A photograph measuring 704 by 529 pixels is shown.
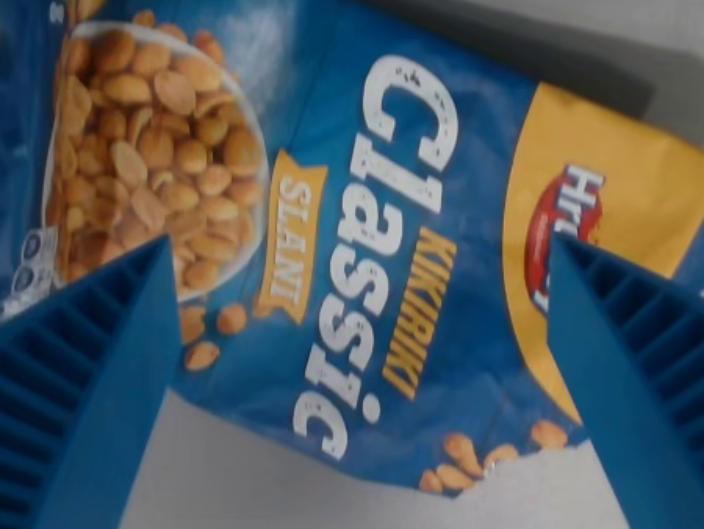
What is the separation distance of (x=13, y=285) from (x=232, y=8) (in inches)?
3.79

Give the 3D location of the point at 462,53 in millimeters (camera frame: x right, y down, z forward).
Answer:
(30, -57, 257)

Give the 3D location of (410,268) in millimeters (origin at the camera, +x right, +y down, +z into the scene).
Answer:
(17, 1, 280)

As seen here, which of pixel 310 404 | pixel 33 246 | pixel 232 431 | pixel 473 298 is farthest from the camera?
pixel 232 431

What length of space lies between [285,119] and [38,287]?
83 mm

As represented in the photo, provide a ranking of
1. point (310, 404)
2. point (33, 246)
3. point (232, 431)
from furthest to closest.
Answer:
1. point (232, 431)
2. point (310, 404)
3. point (33, 246)

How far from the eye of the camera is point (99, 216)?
11.34 inches

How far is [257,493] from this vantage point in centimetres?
33.6

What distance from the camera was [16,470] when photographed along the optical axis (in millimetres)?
102

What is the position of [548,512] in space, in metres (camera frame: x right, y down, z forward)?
(0.070, 0.088, 0.338)

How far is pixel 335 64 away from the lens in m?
0.260

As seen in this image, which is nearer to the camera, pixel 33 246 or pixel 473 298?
pixel 33 246

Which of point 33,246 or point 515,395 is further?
point 515,395

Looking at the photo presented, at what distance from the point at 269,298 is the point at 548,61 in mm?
110

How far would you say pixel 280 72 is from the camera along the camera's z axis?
0.865ft

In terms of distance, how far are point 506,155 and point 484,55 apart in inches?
1.10

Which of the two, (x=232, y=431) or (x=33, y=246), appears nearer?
(x=33, y=246)

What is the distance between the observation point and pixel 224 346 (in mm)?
303

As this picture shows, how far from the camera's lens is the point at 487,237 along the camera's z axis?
0.271 meters

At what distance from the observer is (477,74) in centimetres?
25.7

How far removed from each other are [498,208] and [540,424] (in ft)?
0.218

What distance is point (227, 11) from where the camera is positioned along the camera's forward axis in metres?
0.260

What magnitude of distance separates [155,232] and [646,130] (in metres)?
0.145
